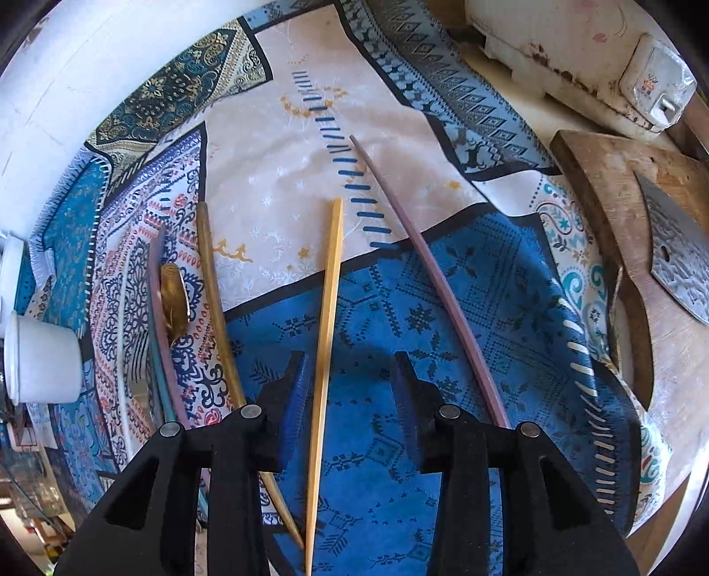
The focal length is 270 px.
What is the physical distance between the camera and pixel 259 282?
0.485 ft

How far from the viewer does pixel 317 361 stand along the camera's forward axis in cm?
13.0

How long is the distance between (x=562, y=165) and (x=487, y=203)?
0.09 m

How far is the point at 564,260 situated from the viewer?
11.8 cm

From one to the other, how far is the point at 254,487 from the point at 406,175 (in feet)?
0.51

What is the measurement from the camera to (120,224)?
0.20 metres

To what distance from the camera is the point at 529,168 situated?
127 mm

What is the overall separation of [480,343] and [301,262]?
0.10 m

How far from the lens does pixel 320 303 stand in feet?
0.46

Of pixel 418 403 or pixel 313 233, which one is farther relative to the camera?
pixel 313 233

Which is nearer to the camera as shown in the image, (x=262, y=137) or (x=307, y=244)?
(x=307, y=244)

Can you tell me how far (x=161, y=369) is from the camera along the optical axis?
0.461 ft

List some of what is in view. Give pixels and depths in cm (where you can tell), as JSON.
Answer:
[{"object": "yellow chopstick", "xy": [328, 310], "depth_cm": 13.5}, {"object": "cleaver", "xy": [683, 257]}, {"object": "brown chopstick", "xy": [213, 284], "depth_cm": 14.7}, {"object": "purple chopstick", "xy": [434, 270], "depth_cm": 12.6}, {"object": "wooden cutting board", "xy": [612, 186]}, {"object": "gold spoon", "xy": [175, 301], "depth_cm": 14.7}]

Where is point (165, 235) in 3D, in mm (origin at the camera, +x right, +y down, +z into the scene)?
(-139, -44, 174)

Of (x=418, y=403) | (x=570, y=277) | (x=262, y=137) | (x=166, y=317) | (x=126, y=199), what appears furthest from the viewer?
(x=126, y=199)

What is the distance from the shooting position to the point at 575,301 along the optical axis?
113mm

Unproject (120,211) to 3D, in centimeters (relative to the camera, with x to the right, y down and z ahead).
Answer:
(-23.3, -8.4, 20.1)

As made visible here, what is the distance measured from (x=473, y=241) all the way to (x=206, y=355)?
0.16 meters
